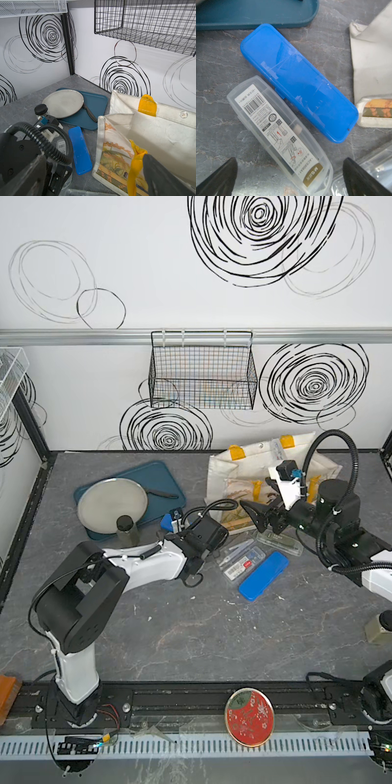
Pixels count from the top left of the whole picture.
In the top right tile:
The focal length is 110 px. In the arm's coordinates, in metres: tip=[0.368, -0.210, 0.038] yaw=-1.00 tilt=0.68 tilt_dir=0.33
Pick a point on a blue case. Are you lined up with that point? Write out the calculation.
Blue case: at (297, 83)
Where the gripper would land if lowered vertically: (287, 155)
Gap right in the picture ≈ 0.012 m
Gap up in the picture ≈ 0.072 m
Picture right, in the arm's axes = (cos(yaw), sin(yaw)) = (cos(-1.00), sin(-1.00)) = (0.540, -0.841)
Picture up, in the arm's axes = (-sin(yaw), cos(yaw)) = (0.841, 0.540)
Move = gap right · picture right + gap up · picture up = 0.012 · (0.540, -0.841) + 0.072 · (0.841, 0.540) = (0.067, 0.029) m
Goal = tip + move = (0.368, -0.210) + (0.067, 0.029) = (0.435, -0.181) m
Length of the move = √(0.067² + 0.029²) = 0.073 m
Lined up (within 0.02 m)? 0.073 ≥ 0.02, so no
